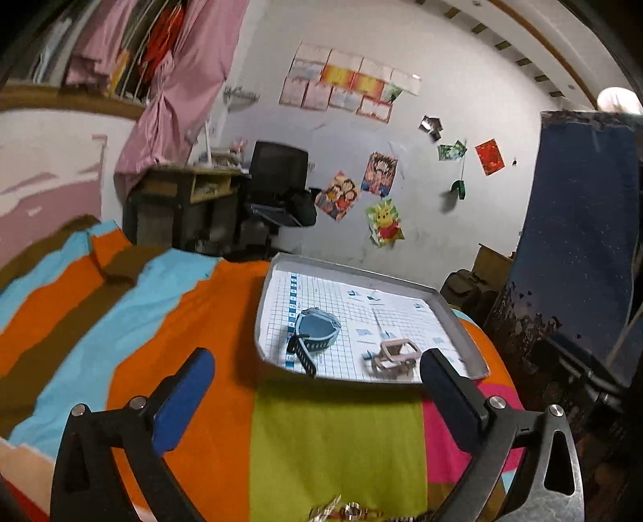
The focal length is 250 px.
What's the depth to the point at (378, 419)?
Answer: 10.3 inches
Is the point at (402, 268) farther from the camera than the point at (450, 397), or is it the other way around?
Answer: The point at (402, 268)
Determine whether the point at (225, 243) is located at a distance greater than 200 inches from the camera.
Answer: No
